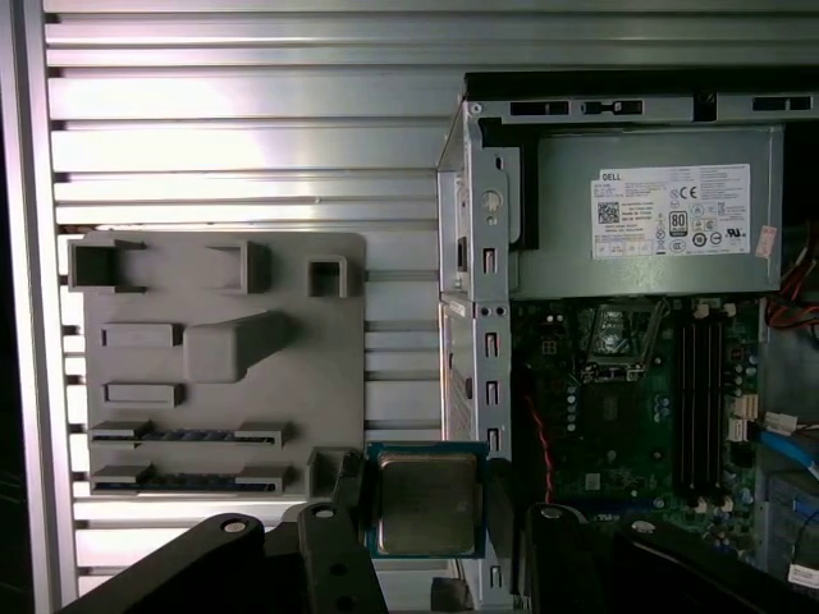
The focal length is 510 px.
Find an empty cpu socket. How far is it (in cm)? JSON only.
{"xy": [613, 334], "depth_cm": 38.4}
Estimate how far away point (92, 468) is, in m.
0.40
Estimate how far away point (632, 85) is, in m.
0.23
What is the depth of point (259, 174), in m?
0.39
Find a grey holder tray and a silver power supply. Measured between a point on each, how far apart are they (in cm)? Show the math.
Grey holder tray: at (218, 357), depth ~ 25.5 cm
Silver power supply: at (648, 211), depth ~ 24.1 cm
Offset across the image ~ 22.3 cm
Depth offset = 25.5 - 24.1 = 1.4 cm
Distance = sqrt(offset across the image**2 + depth offset**2) = sqrt(22.3**2 + 1.4**2) = 22.3 cm
